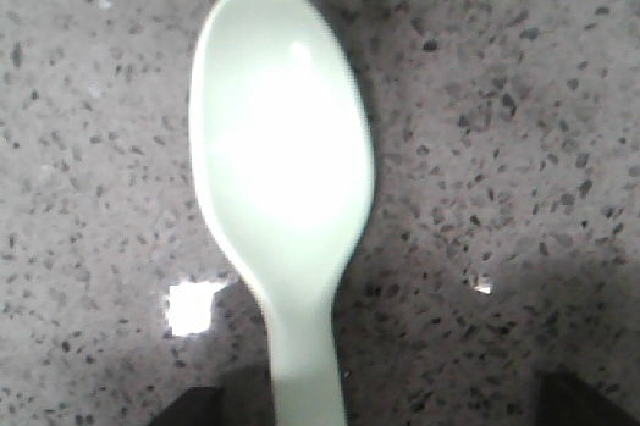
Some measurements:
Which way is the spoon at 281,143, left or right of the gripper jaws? left
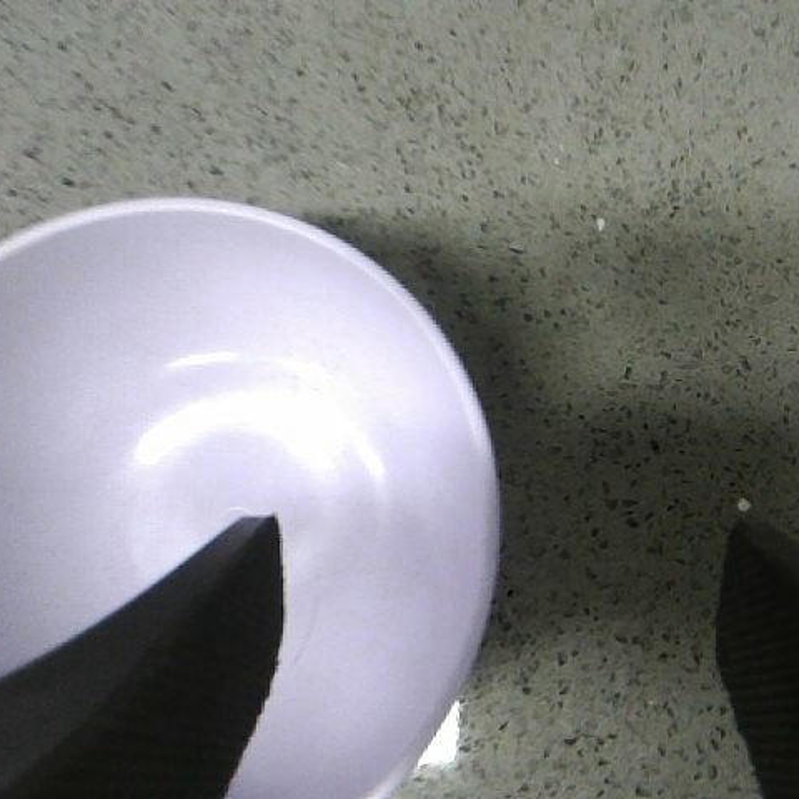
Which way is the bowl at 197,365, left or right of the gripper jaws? left
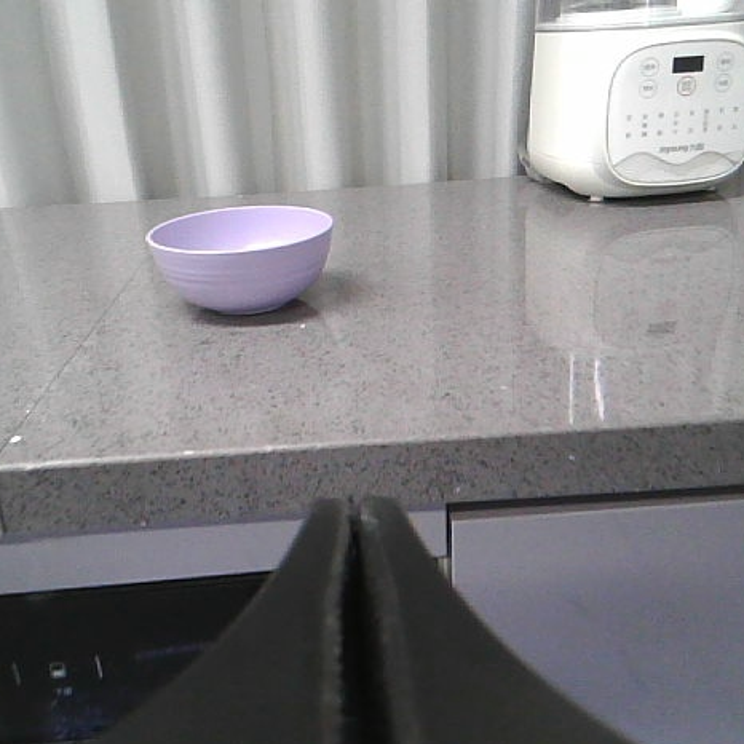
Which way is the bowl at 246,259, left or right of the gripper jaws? left
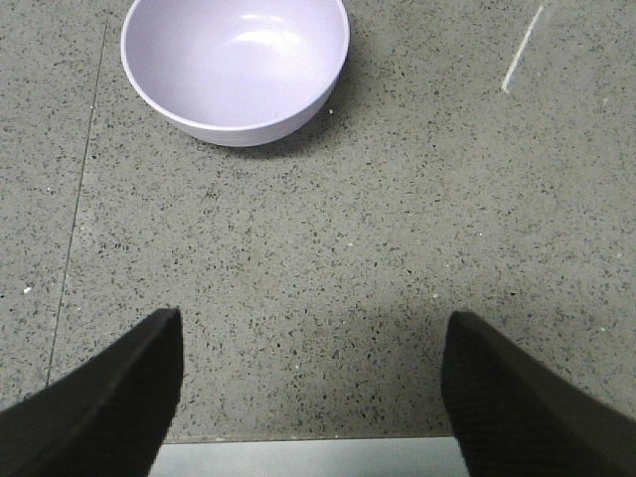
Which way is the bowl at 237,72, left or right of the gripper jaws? left
